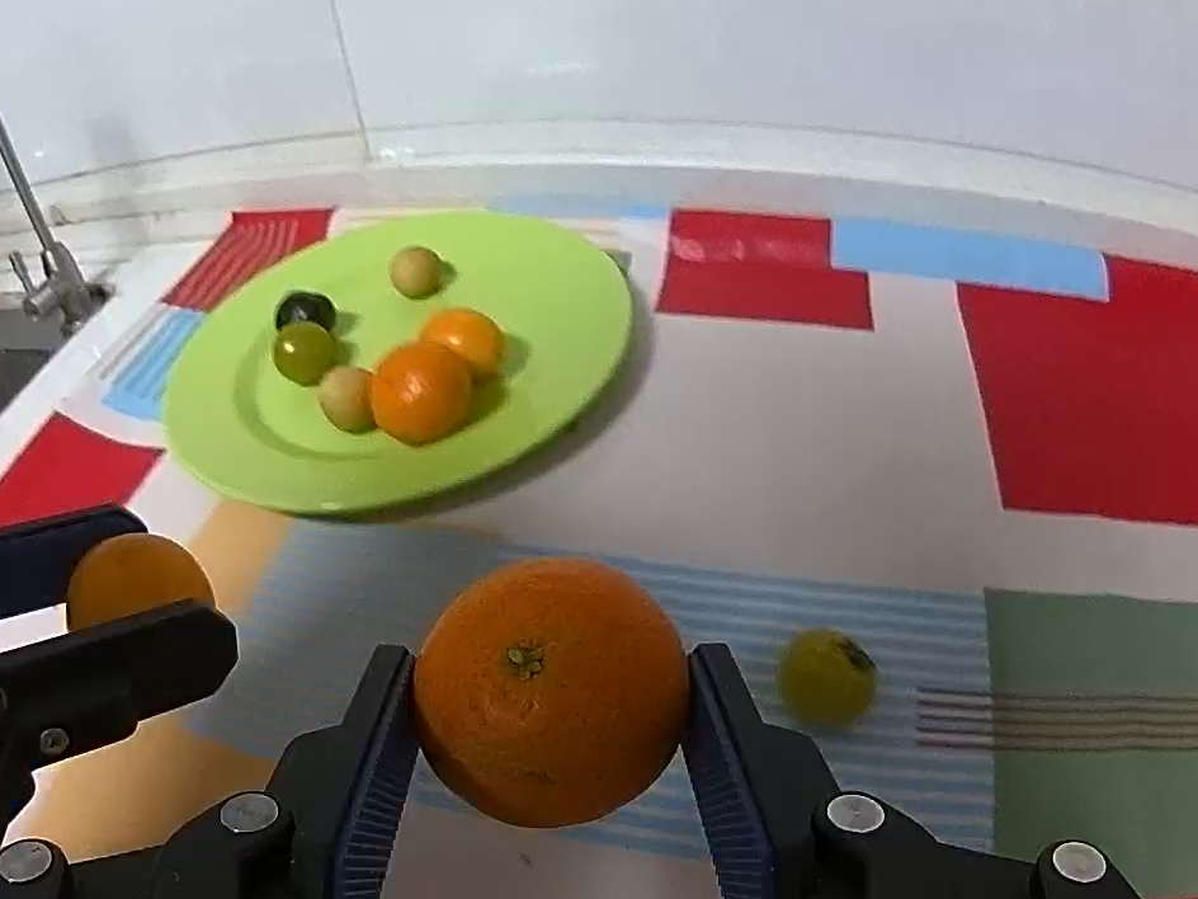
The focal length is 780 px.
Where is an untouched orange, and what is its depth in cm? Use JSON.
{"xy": [548, 683], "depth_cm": 9.7}
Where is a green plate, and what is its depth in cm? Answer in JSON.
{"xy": [245, 426], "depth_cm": 32.3}
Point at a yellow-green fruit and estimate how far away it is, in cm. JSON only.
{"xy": [824, 672], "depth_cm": 19.5}
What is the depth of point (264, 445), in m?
0.310
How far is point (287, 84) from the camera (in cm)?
42.1
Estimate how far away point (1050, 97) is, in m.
0.306
